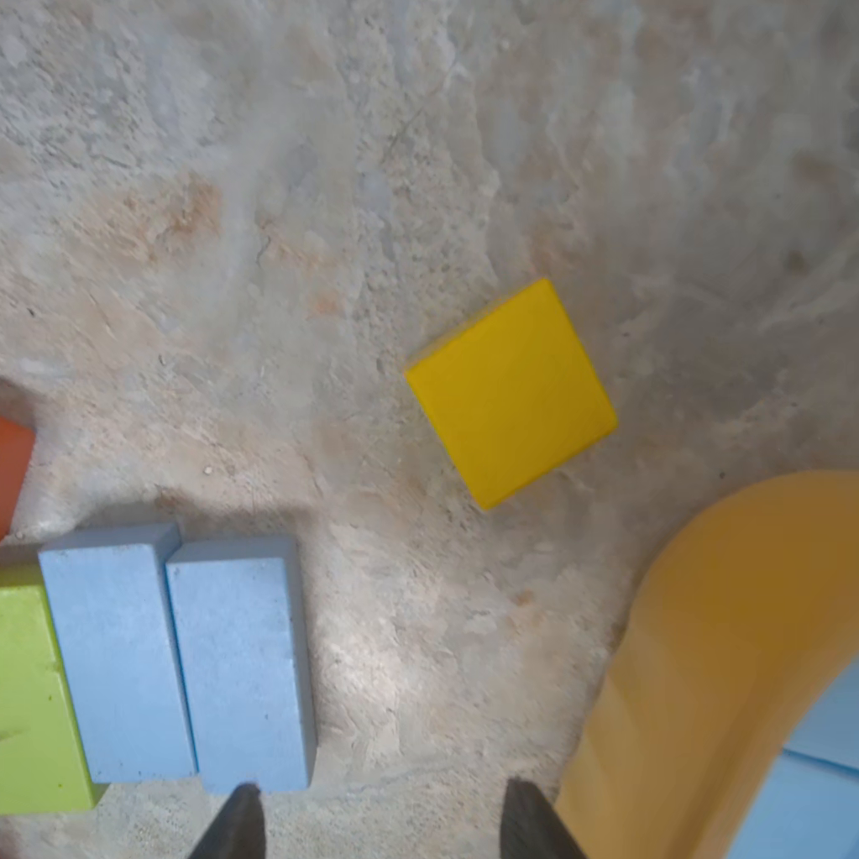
> Drawing a vertical divider line midway between the single yellow cube located at [514, 393] and the green brick located at [8, 692], which side of it is the green brick located at [8, 692] on, right or left?
1. left
2. right
1.
> If the photo were flipped horizontally, which side would the green brick located at [8, 692] be on, right or left?
1. left
2. right
2.
